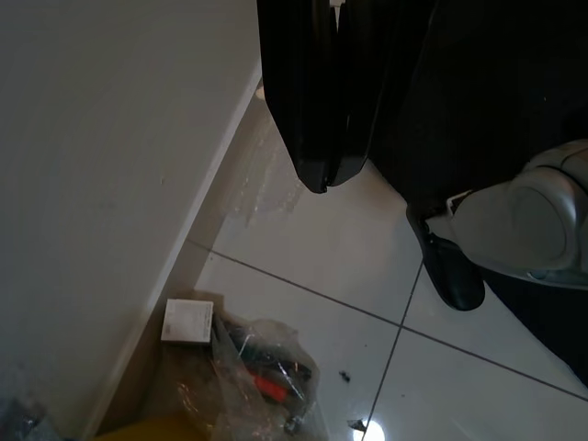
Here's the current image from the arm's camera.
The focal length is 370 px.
Question: What's the range from the camera to the point at x=130, y=359, in inches? Leave out the unit.
Answer: 22.7

Question: Which is the far one, the point at x=148, y=175 or the point at x=207, y=165?
Answer: point at x=207, y=165

Question: Is the point at x=249, y=185 at a shallower depth than the point at x=278, y=419? Answer yes or no.
Answer: no

